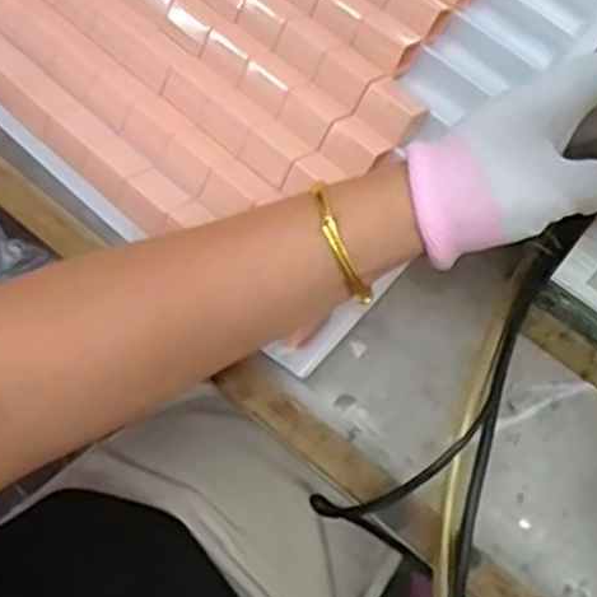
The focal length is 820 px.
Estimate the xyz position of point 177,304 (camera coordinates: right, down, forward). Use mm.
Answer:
(-50, 2, 346)

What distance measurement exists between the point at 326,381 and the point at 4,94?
239mm

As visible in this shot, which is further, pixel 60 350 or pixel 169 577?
pixel 169 577

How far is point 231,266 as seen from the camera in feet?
1.145

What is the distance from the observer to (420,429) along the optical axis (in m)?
0.414

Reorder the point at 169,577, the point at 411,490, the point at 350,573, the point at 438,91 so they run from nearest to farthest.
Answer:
1. the point at 411,490
2. the point at 169,577
3. the point at 438,91
4. the point at 350,573

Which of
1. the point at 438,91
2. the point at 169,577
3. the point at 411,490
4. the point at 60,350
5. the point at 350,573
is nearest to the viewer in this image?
the point at 60,350

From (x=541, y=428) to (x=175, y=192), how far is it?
0.220 meters

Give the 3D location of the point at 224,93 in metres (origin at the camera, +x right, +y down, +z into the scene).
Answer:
(-0.040, -0.113, 0.444)

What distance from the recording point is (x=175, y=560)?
1.410ft

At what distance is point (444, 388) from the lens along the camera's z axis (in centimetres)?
41.8

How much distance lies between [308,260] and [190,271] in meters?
0.050

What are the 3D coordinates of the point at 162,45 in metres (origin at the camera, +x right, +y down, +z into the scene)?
(-0.077, -0.143, 0.455)

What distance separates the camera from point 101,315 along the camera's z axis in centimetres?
33.6

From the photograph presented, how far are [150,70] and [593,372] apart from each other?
11.23 inches

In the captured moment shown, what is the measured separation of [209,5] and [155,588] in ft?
1.025

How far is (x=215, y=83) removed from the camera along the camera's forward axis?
0.447 m

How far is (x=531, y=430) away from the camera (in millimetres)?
408

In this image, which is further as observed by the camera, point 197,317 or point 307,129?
point 307,129

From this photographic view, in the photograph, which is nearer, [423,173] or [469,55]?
[423,173]

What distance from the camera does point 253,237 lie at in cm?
35.2

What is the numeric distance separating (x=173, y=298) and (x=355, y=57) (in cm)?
18.3

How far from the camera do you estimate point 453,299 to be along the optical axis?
42.9cm
